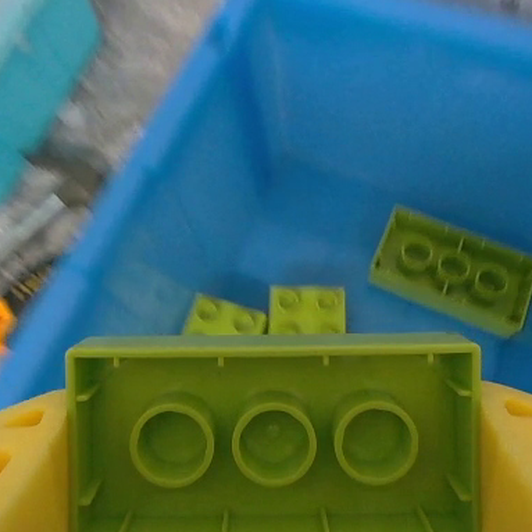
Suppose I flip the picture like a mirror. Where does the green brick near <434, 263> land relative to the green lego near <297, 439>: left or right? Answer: left
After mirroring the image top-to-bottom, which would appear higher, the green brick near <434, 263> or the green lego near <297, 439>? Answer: the green lego
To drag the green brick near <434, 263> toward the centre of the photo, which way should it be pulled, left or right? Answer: left
